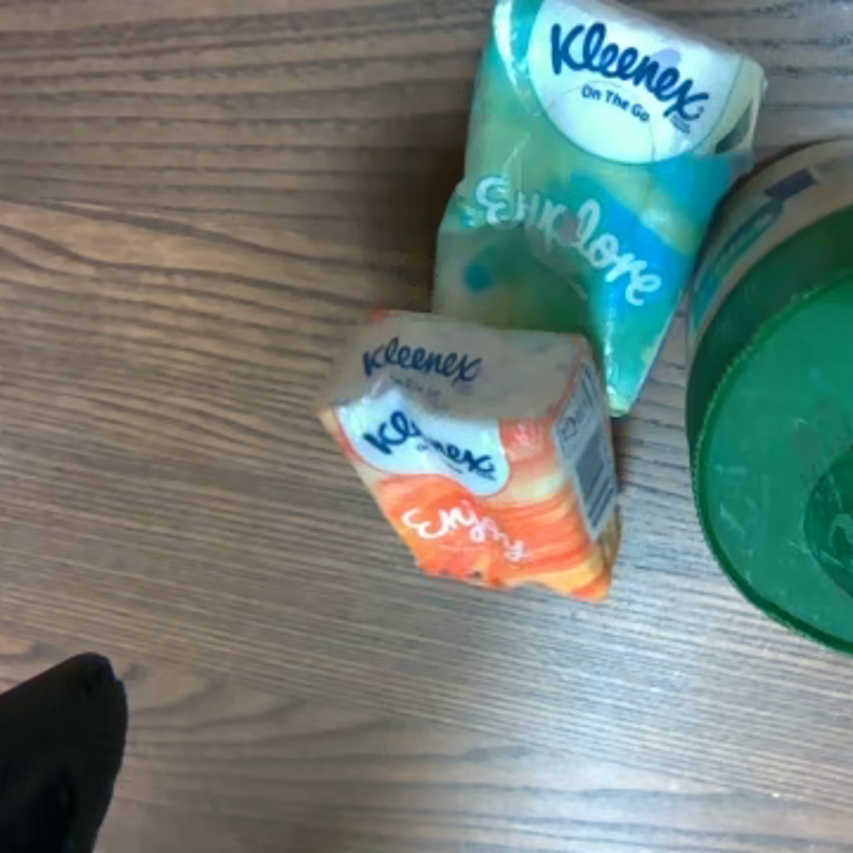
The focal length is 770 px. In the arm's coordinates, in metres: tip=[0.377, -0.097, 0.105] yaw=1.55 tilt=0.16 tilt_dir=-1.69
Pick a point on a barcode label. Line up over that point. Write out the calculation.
Barcode label: at (584, 437)
Where the gripper would land: (588, 452)
Offset right in the picture ~ -0.001 m
Offset up in the picture ~ 0.003 m
Picture right, in the arm's axes = (cos(yaw), sin(yaw)) = (cos(1.55), sin(1.55)) = (0.021, 1.000)
Picture up, in the arm's axes = (-sin(yaw), cos(yaw)) = (-1.000, 0.021)
Move = offset right * picture right + offset up * picture up = -0.001 * (0.021, 1.000) + 0.003 * (-1.000, 0.021) = (-0.003, -0.001) m
Goal = tip + move = (0.377, -0.097) + (-0.003, -0.001) = (0.374, -0.098) m
Length of the move = sqrt((-0.003)**2 + (-0.001)**2) = 0.003 m
Lined up already (within 0.02 m)? 0.003 < 0.02, so yes
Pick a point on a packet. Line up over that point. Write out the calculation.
Packet: at (614, 114)
Where the gripper would land: (588, 452)
Offset right in the picture ~ 0.002 m
Offset up in the picture ~ 0.064 m
Picture right, in the arm's axes = (cos(yaw), sin(yaw)) = (cos(1.55), sin(1.55)) = (0.021, 1.000)
Picture up, in the arm's axes = (-sin(yaw), cos(yaw)) = (-1.000, 0.021)
Move = offset right * picture right + offset up * picture up = 0.002 * (0.021, 1.000) + 0.064 * (-1.000, 0.021) = (-0.064, 0.003) m
Goal = tip + move = (0.377, -0.097) + (-0.064, 0.003) = (0.313, -0.094) m
Length of the move = sqrt((-0.064)**2 + 0.003**2) = 0.064 m
Lined up already (within 0.02 m)? 0.064 >= 0.02, so no
